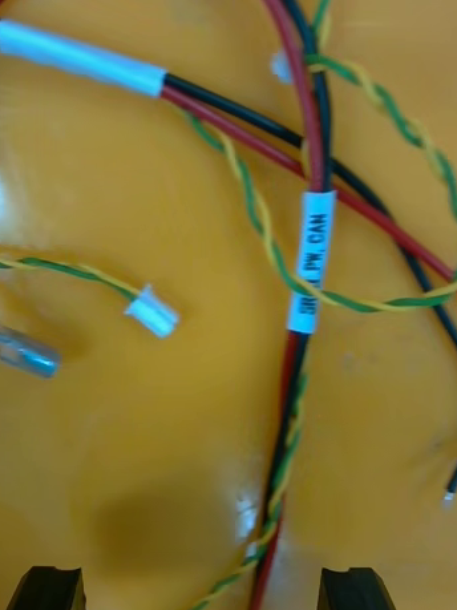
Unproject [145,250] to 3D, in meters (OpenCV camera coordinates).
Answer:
(-0.014, -0.009, 0.091)

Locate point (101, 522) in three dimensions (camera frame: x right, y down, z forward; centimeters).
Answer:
(-2.7, 4.7, 10.9)

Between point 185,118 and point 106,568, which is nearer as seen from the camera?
point 185,118

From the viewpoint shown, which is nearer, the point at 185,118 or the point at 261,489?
the point at 185,118

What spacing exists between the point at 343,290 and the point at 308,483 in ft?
0.14

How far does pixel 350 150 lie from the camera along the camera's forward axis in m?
0.09

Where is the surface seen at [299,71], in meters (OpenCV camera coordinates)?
(0.010, -0.033, 0.077)

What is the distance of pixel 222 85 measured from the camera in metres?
0.08

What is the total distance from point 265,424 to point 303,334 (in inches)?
0.84

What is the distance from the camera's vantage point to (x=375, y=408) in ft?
0.33

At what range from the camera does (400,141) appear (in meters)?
0.09

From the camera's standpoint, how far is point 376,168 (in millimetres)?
87

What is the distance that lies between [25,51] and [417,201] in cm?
6.5

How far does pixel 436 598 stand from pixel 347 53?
4.50 inches

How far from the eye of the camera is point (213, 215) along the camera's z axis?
89 mm

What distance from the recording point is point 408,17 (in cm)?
8.1

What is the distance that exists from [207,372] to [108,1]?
0.06 metres

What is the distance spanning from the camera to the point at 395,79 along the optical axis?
0.274ft

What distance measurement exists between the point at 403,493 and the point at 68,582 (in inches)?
2.69

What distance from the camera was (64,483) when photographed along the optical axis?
0.10 m
